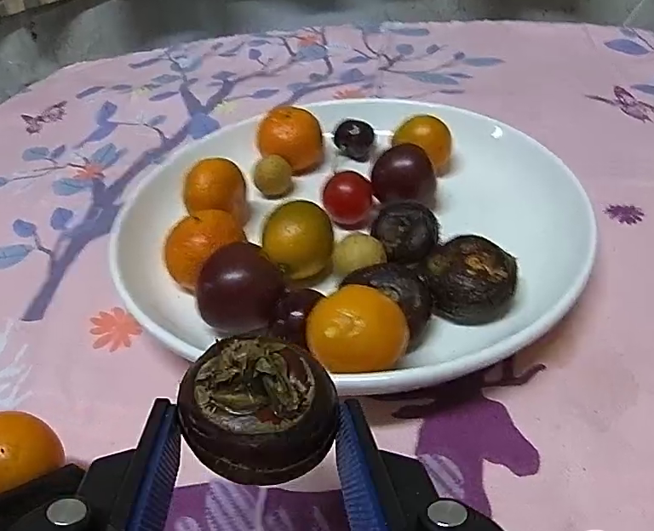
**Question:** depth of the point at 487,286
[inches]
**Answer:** 8.6

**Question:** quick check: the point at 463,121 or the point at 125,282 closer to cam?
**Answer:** point at 125,282

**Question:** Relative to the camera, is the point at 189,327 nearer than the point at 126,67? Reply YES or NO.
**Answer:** YES.

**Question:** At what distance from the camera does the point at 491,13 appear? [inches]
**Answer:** 38.1

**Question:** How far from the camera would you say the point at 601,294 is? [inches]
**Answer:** 9.3

